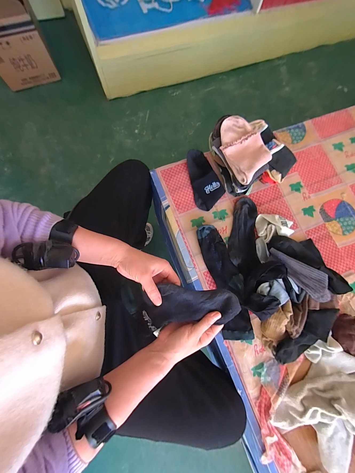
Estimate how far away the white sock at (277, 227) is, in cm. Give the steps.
Edges: (255, 230), (294, 230)
True size ~ 10.4 cm
Size in pixels = 294 - 255 = 39 px
Focal length ~ 190 px
Distance from the camera = focal length * true size / size in pixels = 190 * 10.4 / 39 = 50.7 cm
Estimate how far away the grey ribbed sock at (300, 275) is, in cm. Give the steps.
Edges: (271, 248), (330, 300)
True size ~ 19.4 cm
Size in pixels = sqrt((330 - 271)**2 + (300 - 248)**2) = 79 px
Distance from the camera = focal length * true size / size in pixels = 190 * 19.4 / 79 = 46.7 cm
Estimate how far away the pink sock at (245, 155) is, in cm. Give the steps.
Edges: (243, 118), (244, 185)
True size ~ 16.7 cm
Size in pixels = sqrt((244 - 243)**2 + (185 - 118)**2) = 67 px
Distance from the camera = focal length * true size / size in pixels = 190 * 16.7 / 67 = 47.4 cm
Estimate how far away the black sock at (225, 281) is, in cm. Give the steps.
Edges: (210, 224), (241, 340)
True size ~ 30.9 cm
Size in pixels = sqrt((241 - 210)**2 + (340 - 224)**2) = 120 px
Distance from the camera = focal length * true size / size in pixels = 190 * 30.9 / 120 = 48.9 cm
